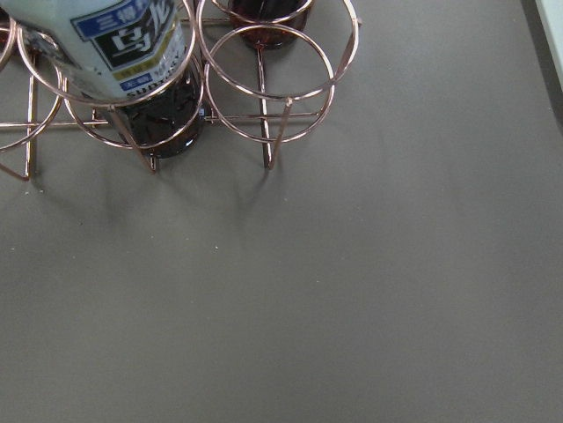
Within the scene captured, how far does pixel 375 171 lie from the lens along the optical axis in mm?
331

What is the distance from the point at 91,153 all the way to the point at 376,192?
22.1 cm

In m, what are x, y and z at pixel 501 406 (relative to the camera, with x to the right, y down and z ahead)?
(0.164, 0.144, 0.304)

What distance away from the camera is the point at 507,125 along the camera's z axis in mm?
355

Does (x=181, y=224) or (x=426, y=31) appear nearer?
(x=181, y=224)

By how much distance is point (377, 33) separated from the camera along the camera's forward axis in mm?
359

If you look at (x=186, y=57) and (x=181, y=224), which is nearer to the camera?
(x=186, y=57)

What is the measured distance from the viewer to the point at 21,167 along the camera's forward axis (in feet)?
0.981

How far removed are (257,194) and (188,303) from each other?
0.313 feet

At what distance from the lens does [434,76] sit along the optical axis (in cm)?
35.7

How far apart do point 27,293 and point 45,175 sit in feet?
0.279

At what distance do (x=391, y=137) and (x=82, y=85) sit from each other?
237mm

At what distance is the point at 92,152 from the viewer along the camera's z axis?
0.308m

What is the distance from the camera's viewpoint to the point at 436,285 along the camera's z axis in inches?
12.49

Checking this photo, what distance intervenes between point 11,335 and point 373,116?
31.3cm

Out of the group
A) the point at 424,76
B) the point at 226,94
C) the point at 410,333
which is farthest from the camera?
the point at 424,76

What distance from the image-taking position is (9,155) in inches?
11.80

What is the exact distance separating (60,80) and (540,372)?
16.91 inches

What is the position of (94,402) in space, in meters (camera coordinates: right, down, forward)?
(-0.125, 0.126, 0.273)

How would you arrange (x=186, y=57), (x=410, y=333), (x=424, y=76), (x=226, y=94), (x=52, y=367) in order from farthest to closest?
(x=424, y=76) → (x=226, y=94) → (x=410, y=333) → (x=52, y=367) → (x=186, y=57)

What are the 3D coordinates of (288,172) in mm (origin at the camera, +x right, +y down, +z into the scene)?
(5, -33, 323)

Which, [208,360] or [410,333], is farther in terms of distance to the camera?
[410,333]

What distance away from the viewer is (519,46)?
37.4 centimetres
